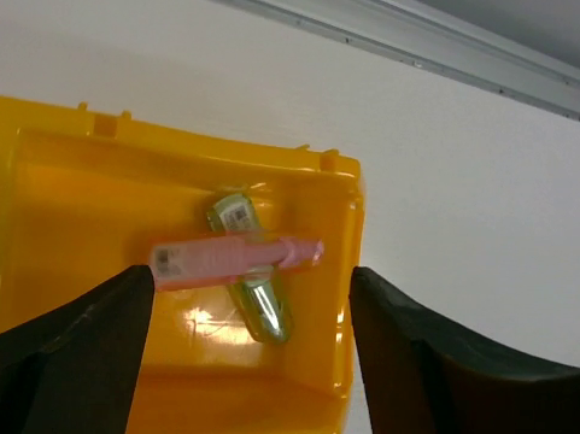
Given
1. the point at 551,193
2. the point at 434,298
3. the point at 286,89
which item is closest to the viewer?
the point at 286,89

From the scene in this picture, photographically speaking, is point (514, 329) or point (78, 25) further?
point (514, 329)

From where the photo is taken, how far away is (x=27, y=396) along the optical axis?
71 millimetres

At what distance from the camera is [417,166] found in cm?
32.0

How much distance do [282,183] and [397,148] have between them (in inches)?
4.85

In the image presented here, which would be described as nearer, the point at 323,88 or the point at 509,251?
the point at 323,88

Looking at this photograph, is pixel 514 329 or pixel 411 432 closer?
pixel 411 432

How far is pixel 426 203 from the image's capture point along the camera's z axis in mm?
323

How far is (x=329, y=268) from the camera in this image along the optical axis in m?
0.241

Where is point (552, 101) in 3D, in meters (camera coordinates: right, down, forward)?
(0.226, -0.099, 0.415)

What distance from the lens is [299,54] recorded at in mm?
280

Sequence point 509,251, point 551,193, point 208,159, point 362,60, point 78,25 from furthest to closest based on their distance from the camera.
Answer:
point 551,193, point 509,251, point 362,60, point 78,25, point 208,159

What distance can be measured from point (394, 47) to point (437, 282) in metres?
0.166

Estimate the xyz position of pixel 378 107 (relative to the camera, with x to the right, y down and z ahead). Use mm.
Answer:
(56, -70, 306)

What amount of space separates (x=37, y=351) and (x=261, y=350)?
186 mm

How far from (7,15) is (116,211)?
0.103 m

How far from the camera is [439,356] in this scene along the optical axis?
7.8 centimetres

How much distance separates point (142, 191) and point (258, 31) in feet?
0.373

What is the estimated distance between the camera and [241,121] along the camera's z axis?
0.263 m

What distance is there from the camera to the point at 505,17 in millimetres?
369

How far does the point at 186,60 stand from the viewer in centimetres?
24.9

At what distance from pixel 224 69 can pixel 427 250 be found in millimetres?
177

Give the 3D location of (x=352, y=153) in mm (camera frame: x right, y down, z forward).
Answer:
(39, -39, 296)
